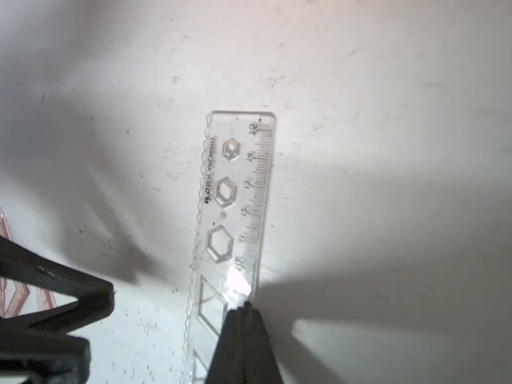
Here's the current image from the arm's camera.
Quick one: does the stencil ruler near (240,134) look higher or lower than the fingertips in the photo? higher
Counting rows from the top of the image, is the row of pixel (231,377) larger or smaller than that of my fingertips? larger
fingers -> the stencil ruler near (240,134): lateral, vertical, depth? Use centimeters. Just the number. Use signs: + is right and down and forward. +0.0, -5.7, +3.6
